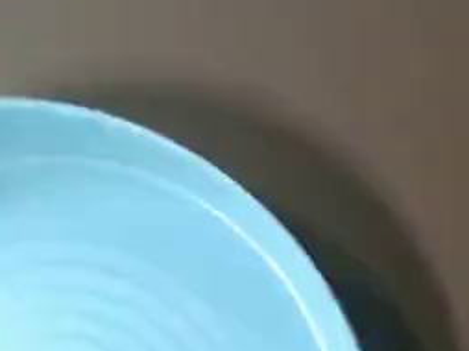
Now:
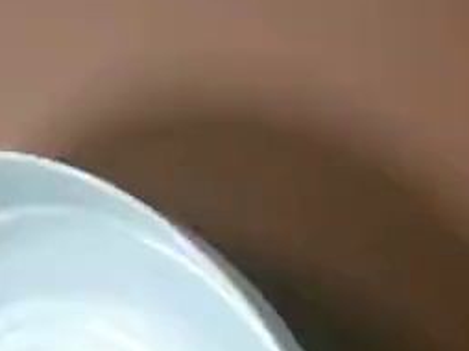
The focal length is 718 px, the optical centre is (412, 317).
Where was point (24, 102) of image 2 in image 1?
out of view
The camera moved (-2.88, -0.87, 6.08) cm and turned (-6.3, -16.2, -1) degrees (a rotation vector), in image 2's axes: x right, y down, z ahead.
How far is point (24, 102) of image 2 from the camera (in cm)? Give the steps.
Same point in image 1: out of view, so can't triangulate
Depth ≈ 17.8 cm
